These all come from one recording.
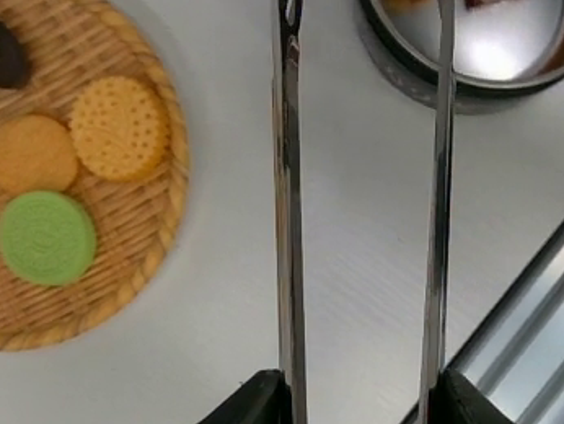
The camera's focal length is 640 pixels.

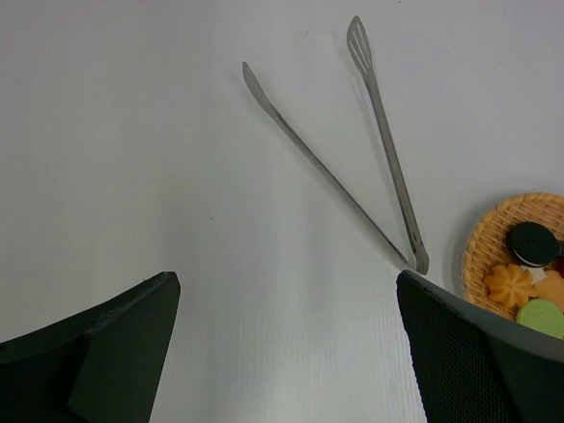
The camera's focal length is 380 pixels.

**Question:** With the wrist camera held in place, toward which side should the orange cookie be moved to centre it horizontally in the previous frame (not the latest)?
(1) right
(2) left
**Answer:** 1

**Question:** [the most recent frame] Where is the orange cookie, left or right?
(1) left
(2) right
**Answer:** 2

